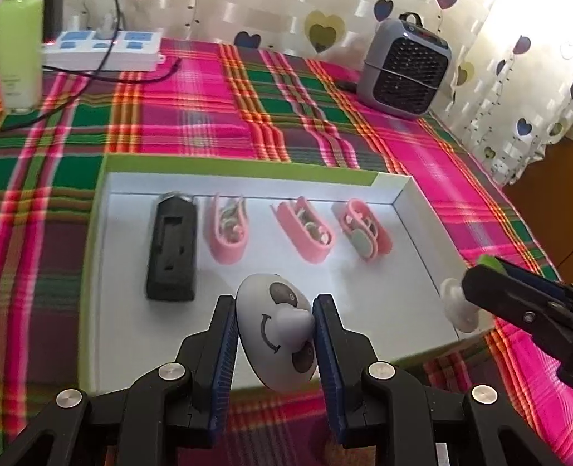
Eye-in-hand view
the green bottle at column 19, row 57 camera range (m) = 0.195
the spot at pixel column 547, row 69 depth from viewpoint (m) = 0.619
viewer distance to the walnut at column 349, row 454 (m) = 0.136
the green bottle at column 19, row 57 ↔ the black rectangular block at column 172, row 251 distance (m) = 0.228
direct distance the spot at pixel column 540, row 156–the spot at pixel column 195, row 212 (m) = 1.077
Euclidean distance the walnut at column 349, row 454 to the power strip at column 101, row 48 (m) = 0.420
